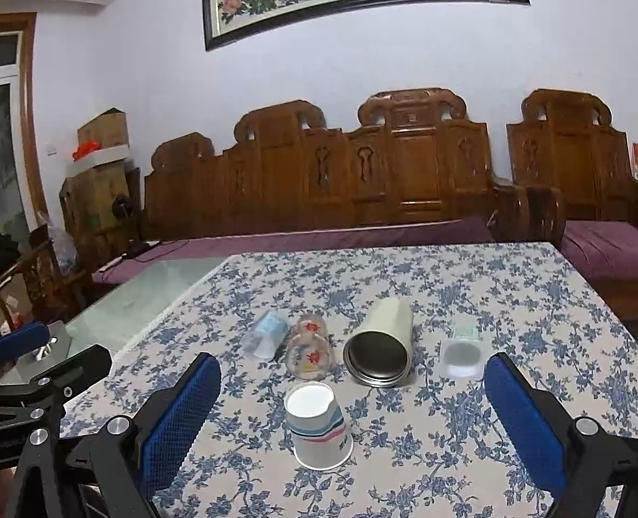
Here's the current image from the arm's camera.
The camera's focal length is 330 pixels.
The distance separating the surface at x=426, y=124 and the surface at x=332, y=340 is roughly 1.2 m.
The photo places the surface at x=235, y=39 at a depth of 1.5 m.
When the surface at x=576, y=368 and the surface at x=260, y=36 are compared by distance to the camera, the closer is the surface at x=576, y=368.
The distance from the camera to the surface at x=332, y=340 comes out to 0.5 m.
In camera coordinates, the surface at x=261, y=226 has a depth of 1.7 m.
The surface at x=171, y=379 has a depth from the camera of 0.5 m.
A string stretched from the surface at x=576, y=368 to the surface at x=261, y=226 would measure 1.6 m.
